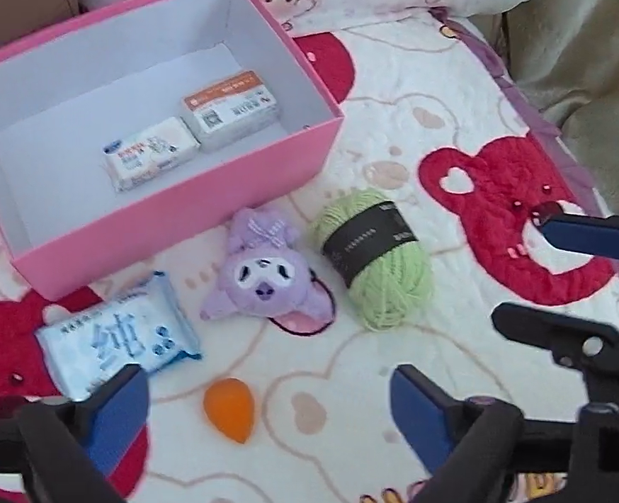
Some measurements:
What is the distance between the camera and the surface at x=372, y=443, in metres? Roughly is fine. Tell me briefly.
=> The camera is separated from the surface at x=372, y=443 by 0.43 metres.
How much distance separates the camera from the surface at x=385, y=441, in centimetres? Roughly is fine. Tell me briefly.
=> Measured from the camera, the surface at x=385, y=441 is 43 centimetres away.
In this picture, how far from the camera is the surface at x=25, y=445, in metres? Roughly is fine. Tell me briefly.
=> In this image, the depth of the surface at x=25, y=445 is roughly 0.08 metres.
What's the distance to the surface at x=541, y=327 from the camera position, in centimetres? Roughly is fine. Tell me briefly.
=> The distance from the camera to the surface at x=541, y=327 is 18 centimetres.
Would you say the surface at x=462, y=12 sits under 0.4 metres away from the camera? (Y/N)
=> N.
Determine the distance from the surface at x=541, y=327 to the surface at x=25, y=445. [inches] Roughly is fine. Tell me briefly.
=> The surface at x=541, y=327 and the surface at x=25, y=445 are 7 inches apart.
